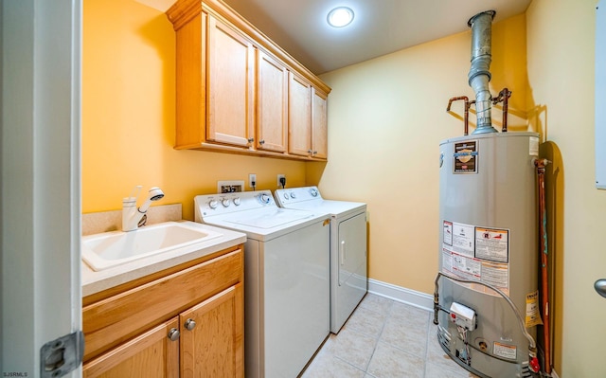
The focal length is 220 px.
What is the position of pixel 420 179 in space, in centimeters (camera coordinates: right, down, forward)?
(109, -9, 199)

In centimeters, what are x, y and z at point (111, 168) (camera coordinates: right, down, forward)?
(-107, -12, 120)

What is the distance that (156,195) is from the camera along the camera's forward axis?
1179mm

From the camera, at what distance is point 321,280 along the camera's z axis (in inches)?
59.3

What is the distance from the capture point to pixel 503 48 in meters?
1.67

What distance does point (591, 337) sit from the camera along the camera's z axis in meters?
0.97

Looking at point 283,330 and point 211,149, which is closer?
point 283,330

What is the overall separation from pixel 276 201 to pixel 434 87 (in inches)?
68.9

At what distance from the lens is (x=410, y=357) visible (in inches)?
57.3

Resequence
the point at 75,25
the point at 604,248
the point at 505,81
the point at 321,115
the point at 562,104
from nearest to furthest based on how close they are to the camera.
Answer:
the point at 75,25 → the point at 604,248 → the point at 562,104 → the point at 505,81 → the point at 321,115

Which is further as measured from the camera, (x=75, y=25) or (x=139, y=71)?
(x=139, y=71)

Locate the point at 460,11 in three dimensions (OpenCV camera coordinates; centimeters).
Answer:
(116, -131, 159)

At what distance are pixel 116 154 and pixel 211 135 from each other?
525 mm

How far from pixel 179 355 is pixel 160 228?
72cm

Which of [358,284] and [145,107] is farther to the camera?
[358,284]

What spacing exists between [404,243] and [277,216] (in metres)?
1.33

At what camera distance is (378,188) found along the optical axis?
2215 mm

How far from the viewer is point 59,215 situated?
326 millimetres

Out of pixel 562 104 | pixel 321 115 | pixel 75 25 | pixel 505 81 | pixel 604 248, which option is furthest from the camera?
pixel 321 115

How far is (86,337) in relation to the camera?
609mm

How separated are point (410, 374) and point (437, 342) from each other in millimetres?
416

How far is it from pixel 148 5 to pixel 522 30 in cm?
261

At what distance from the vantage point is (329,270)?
5.32 feet
